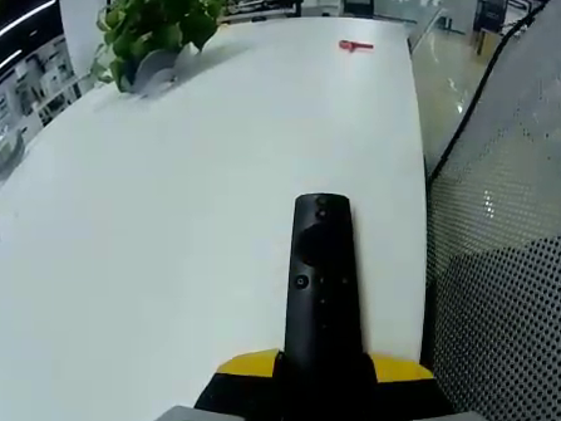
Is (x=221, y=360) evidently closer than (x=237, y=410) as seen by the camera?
No

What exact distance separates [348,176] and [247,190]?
0.273 feet

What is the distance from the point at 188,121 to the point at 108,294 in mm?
248

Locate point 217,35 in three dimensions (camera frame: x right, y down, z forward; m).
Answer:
(-0.312, -0.765, 0.971)

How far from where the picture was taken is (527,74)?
105 millimetres

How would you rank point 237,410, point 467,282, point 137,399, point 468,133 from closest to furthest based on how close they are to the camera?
1. point 237,410
2. point 137,399
3. point 467,282
4. point 468,133

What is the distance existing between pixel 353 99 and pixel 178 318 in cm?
31.3

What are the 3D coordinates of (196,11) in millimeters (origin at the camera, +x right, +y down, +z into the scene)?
(-227, -472, 485)

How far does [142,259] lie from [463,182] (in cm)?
25.7

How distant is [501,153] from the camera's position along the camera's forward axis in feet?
0.443

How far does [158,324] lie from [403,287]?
15.4cm

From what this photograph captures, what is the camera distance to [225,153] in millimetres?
260

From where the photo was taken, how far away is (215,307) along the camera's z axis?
15.0cm

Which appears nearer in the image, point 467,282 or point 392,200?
point 467,282

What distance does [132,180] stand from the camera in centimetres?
25.8

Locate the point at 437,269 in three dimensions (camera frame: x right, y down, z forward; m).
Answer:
(0.110, 0.042, 0.161)

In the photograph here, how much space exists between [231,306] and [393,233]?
0.115m

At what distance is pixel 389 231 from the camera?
168 mm

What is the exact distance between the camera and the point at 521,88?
0.113 meters

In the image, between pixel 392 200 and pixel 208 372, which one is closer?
pixel 208 372

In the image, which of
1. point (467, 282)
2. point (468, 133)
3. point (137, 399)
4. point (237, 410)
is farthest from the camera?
point (468, 133)

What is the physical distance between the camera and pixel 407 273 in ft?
0.475

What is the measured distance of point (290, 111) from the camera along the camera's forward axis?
30.9 centimetres
